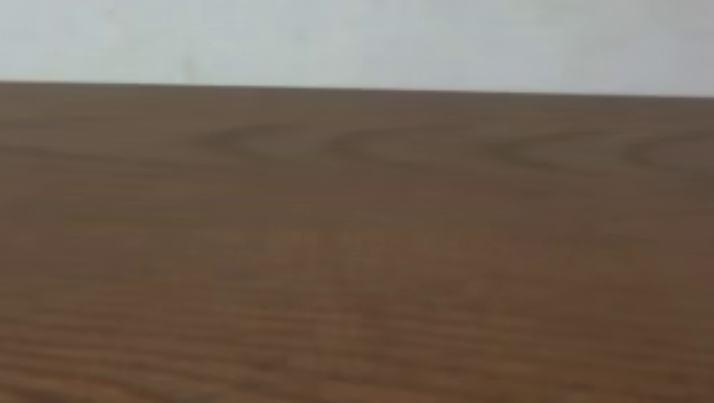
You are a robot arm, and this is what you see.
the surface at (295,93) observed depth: 24in
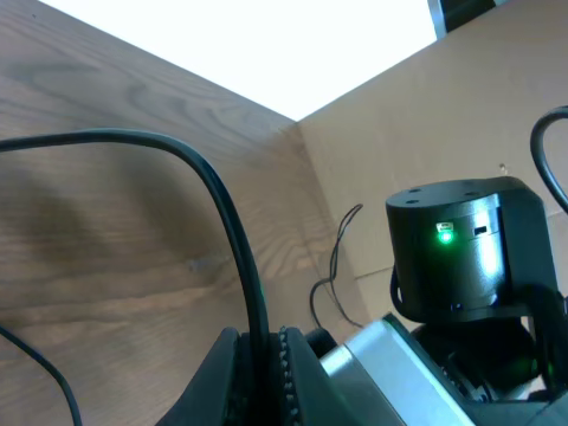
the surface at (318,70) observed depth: 30in
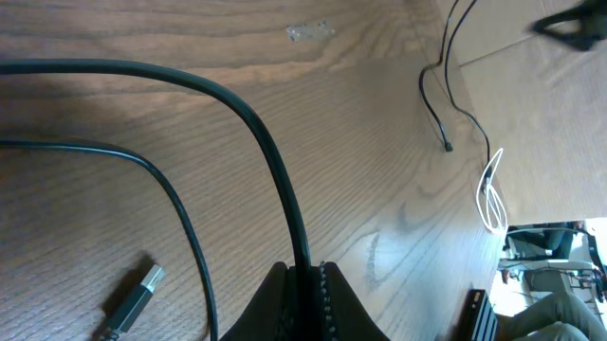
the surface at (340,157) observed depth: 12in
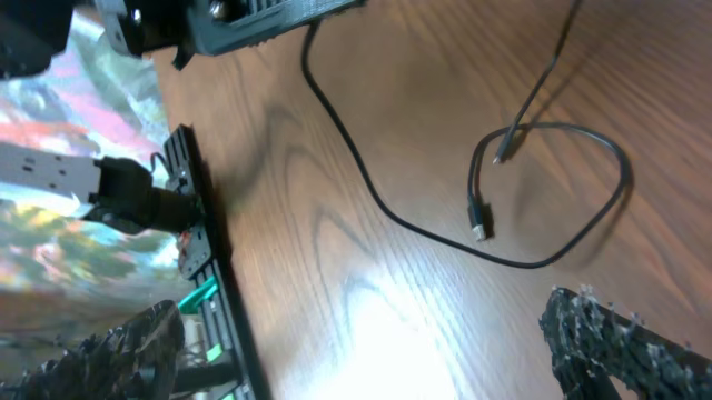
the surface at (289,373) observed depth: 16in
